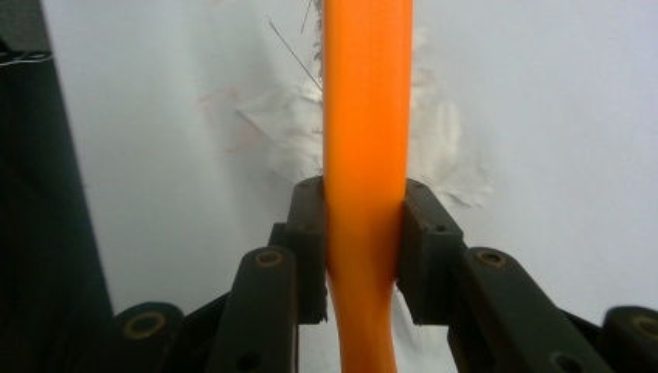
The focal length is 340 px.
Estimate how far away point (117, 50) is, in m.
0.233
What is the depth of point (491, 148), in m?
0.243
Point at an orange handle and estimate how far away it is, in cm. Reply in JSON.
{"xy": [367, 27], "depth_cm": 8.0}
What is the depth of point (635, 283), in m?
0.232
